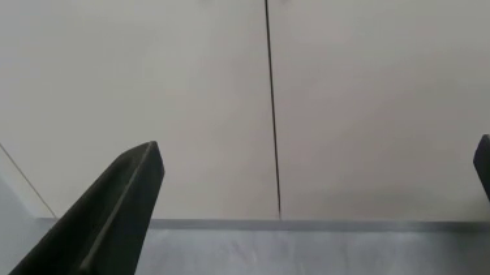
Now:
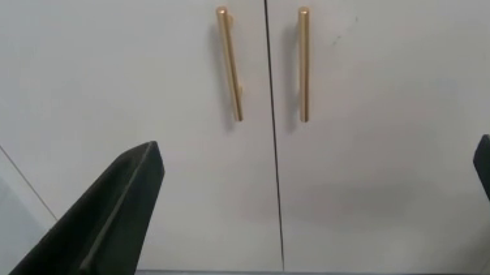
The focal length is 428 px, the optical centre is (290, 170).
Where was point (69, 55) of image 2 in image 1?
out of view
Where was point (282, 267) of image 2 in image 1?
[278, 216]
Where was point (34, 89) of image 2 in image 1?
out of view
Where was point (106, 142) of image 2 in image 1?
[46, 19]
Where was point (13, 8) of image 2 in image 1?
out of view
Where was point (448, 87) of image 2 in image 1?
out of view
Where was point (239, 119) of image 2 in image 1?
out of view
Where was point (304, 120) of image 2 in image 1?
out of view
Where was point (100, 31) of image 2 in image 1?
out of view
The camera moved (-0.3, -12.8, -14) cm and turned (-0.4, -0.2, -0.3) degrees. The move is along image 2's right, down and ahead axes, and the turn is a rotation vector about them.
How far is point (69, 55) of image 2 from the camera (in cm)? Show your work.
Match in image 1: out of view, so can't triangulate
Estimated depth: about 48.1 cm
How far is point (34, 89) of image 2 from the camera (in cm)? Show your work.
Match in image 1: out of view, so can't triangulate
Estimated depth: about 52.4 cm
